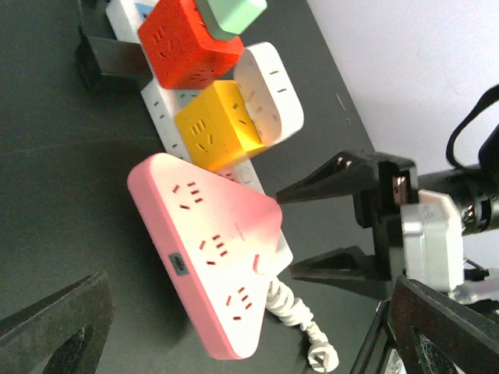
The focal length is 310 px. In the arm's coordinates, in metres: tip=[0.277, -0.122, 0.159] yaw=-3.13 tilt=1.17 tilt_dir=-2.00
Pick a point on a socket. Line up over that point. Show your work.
Socket: at (214, 227)
Where the gripper would land: (79, 329)
Error right in the image ~ 0.054 m
Error up in the image ~ 0.068 m
Image right, in the arm's axes = (cos(yaw), sin(yaw)) = (cos(-3.13), sin(-3.13)) = (-1.000, -0.012)
Image up, in the arm's axes = (-sin(yaw), cos(yaw)) = (0.012, -1.000)
Move = error right * image right + error up * image up = 0.054 * (-1.000, -0.012) + 0.068 * (0.012, -1.000) = (-0.053, -0.069) m
Goal = tip + move = (0.277, -0.122) + (-0.053, -0.069) = (0.224, -0.191) m
Length of the move = sqrt((-0.053)**2 + (-0.069)**2) = 0.087 m
Lined up already (within 0.02 m)? 0.087 >= 0.02, so no
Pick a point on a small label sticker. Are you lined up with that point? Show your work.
Small label sticker: at (175, 259)
Where the gripper would land: (79, 329)
Error right in the image ~ 0.034 m
Error up in the image ~ 0.044 m
Image right, in the arm's axes = (cos(yaw), sin(yaw)) = (cos(-3.13), sin(-3.13)) = (-1.000, -0.012)
Image up, in the arm's axes = (-sin(yaw), cos(yaw)) = (0.012, -1.000)
Move = error right * image right + error up * image up = 0.034 * (-1.000, -0.012) + 0.044 * (0.012, -1.000) = (-0.033, -0.044) m
Goal = tip + move = (0.277, -0.122) + (-0.033, -0.044) = (0.244, -0.166) m
Length of the move = sqrt((-0.033)**2 + (-0.044)**2) = 0.055 m
Lined up (within 0.02 m)? 0.055 >= 0.02, so no
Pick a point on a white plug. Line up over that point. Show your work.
White plug: at (273, 104)
Where the gripper would land: (79, 329)
Error right in the image ~ 0.040 m
Error up in the image ~ 0.129 m
Image right, in the arm's axes = (cos(yaw), sin(yaw)) = (cos(-3.13), sin(-3.13)) = (-1.000, -0.012)
Image up, in the arm's axes = (-sin(yaw), cos(yaw)) = (0.012, -1.000)
Move = error right * image right + error up * image up = 0.040 * (-1.000, -0.012) + 0.129 * (0.012, -1.000) = (-0.038, -0.129) m
Goal = tip + move = (0.277, -0.122) + (-0.038, -0.129) = (0.239, -0.251) m
Length of the move = sqrt((-0.038)**2 + (-0.129)**2) = 0.134 m
Lined up already (within 0.02 m)? 0.134 >= 0.02, so no
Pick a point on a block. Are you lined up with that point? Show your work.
Block: at (188, 58)
Where the gripper would land: (79, 329)
Error right in the image ~ 0.002 m
Error up in the image ~ 0.190 m
Image right, in the arm's axes = (cos(yaw), sin(yaw)) = (cos(-3.13), sin(-3.13)) = (-1.000, -0.012)
Image up, in the arm's axes = (-sin(yaw), cos(yaw)) = (0.012, -1.000)
Move = error right * image right + error up * image up = 0.002 * (-1.000, -0.012) + 0.190 * (0.012, -1.000) = (0.000, -0.190) m
Goal = tip + move = (0.277, -0.122) + (0.000, -0.190) = (0.277, -0.312) m
Length of the move = sqrt(0.000**2 + (-0.190)**2) = 0.190 m
Lined up (within 0.02 m)? 0.190 >= 0.02, so no
